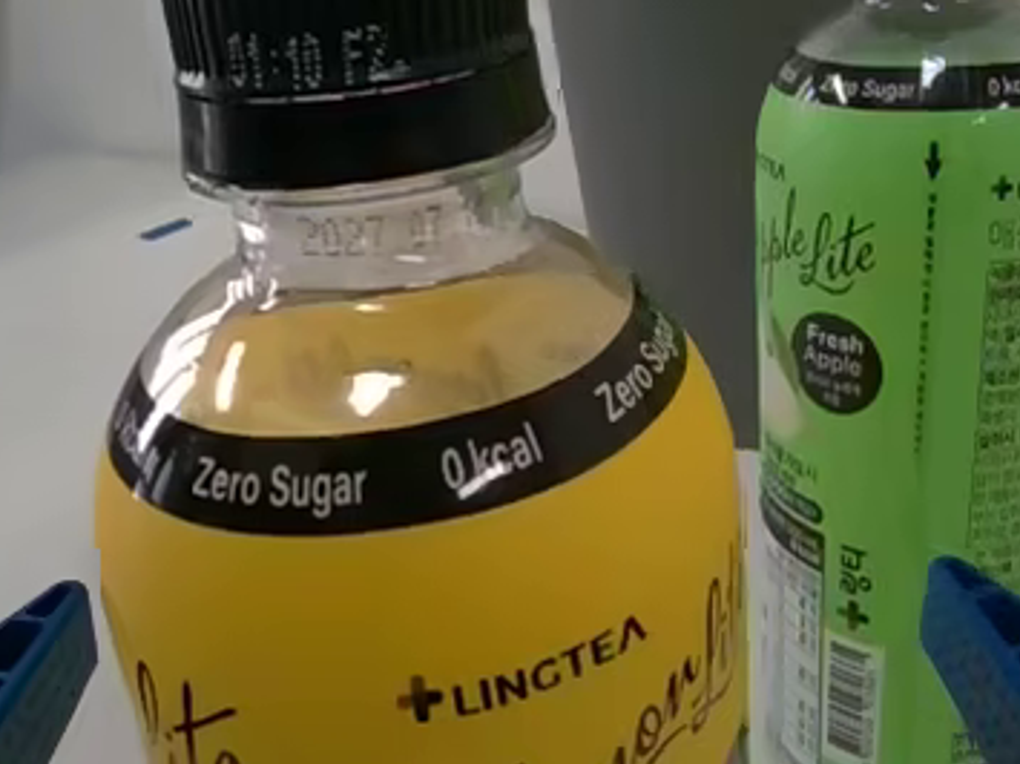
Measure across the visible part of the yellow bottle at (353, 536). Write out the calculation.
Actual size ≈ 5.6 cm
Edges: (99, 539), (736, 532)
Size in pixels = sqrt((736 - 99)^2 + (539 - 532)^2) = 637 px
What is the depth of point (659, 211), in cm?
38.2
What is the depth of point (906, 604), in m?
0.211
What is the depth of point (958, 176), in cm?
17.9
